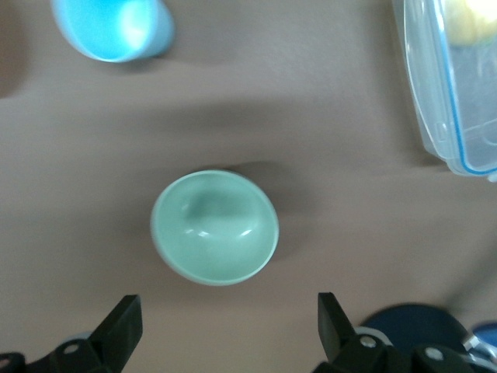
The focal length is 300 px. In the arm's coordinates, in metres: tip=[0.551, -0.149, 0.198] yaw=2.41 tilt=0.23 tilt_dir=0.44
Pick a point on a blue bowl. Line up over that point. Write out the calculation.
Blue bowl: pixel (109, 30)
Going straight down, the gripper lands at: (252, 191)
Gap right in the image ≈ -0.141 m
Gap up in the image ≈ 0.163 m
Image right, in the arm's axes = (cos(yaw), sin(yaw)) = (cos(2.41), sin(2.41)) = (-0.744, 0.668)
Image up, in the arm's axes = (-sin(yaw), cos(yaw)) = (-0.668, -0.744)
Move = gap right × image right + gap up × image up = -0.141 × (-0.744, 0.668) + 0.163 × (-0.668, -0.744) = (-0.004, -0.215) m
New position = tip + move = (0.551, -0.149) + (-0.004, -0.215) = (0.547, -0.364) m
Distance to move = √((-0.004)² + (-0.215)²) = 0.215 m
Lined up to begin with (within 0.02 m)? 0.215 ≥ 0.02, so no
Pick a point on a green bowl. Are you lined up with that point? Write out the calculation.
Green bowl: pixel (214, 223)
Going straight down, the gripper lands at: (252, 191)
Gap right in the image ≈ -0.049 m
Gap up in the image ≈ -0.050 m
Image right, in the arm's axes = (cos(yaw), sin(yaw)) = (cos(2.41), sin(2.41)) = (-0.744, 0.668)
Image up, in the arm's axes = (-sin(yaw), cos(yaw)) = (-0.668, -0.744)
Move = gap right × image right + gap up × image up = -0.049 × (-0.744, 0.668) + (-0.050) × (-0.668, -0.744) = (0.070, 0.004) m
New position = tip + move = (0.551, -0.149) + (0.070, 0.004) = (0.621, -0.145) m
Distance to move = √(0.070² + 0.004²) = 0.070 m
Lined up (within 0.02 m)? 0.070 ≥ 0.02, so no
